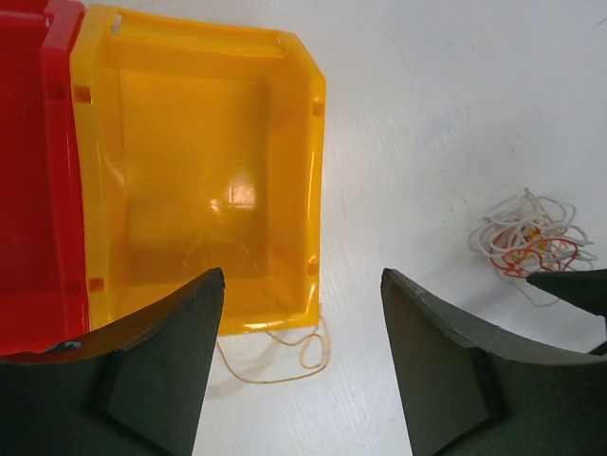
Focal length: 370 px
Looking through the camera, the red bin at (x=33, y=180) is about 8.8 inches away.
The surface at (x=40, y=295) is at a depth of 9.0 inches.
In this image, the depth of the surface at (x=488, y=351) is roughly 2.7 inches.
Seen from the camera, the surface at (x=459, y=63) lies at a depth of 12.3 inches.
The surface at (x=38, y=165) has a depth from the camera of 8.8 inches.
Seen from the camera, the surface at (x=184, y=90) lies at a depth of 9.7 inches.
